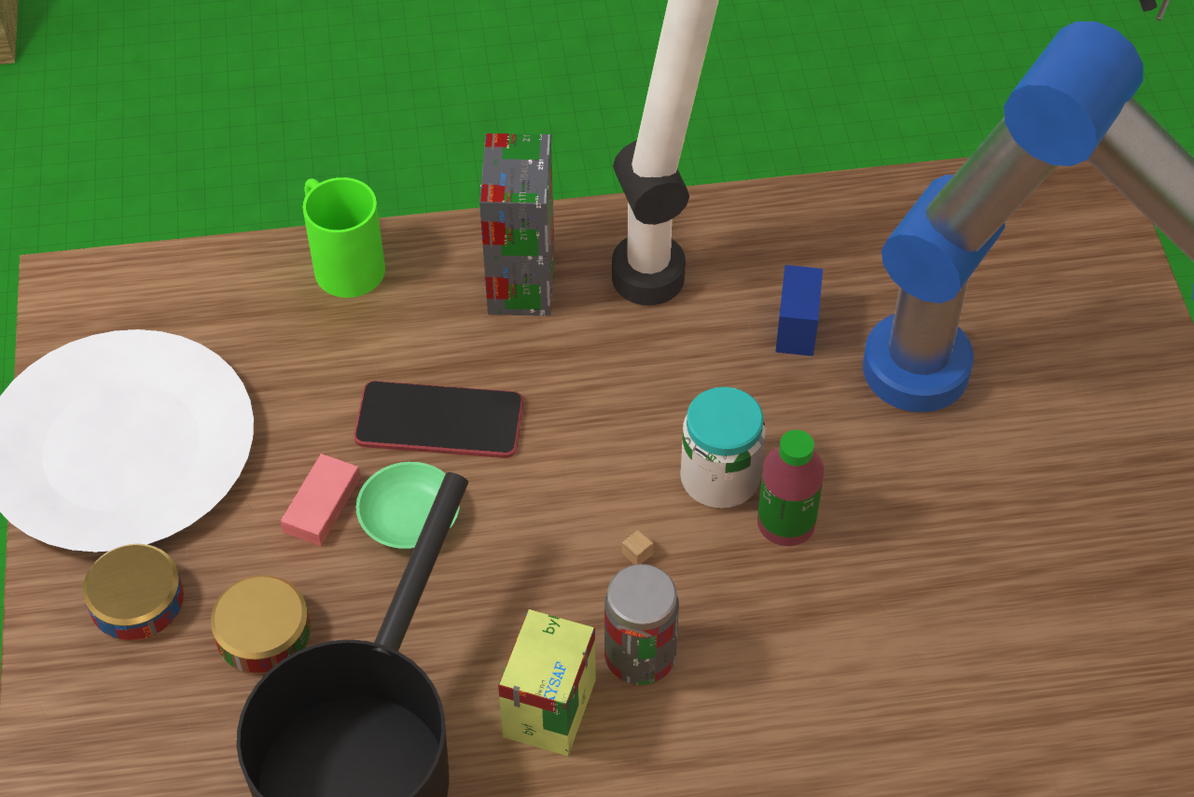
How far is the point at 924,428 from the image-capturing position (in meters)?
1.921

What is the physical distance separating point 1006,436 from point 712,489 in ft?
0.987

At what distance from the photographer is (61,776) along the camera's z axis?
1.707 meters

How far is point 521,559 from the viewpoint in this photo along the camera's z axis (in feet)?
6.019

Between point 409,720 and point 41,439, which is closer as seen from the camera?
point 409,720

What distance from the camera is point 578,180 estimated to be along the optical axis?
2947 millimetres

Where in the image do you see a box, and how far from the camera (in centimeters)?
(320, 499), 184.9 centimeters

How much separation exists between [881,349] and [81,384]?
0.780 m

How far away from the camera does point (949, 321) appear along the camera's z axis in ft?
6.086

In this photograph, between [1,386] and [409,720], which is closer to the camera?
[409,720]

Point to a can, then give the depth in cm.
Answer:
(133, 592), 177.4 cm

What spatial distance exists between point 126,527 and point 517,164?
1.636ft

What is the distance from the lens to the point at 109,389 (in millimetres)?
1946

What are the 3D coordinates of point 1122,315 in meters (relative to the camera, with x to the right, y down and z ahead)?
(0.528, -0.083, 2.003)

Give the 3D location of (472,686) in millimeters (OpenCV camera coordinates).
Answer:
(-110, 254, 1757)

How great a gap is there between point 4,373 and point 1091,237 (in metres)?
1.493

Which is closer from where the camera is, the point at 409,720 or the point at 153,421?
the point at 409,720

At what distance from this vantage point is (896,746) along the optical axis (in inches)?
67.79

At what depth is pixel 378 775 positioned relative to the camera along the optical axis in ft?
5.586
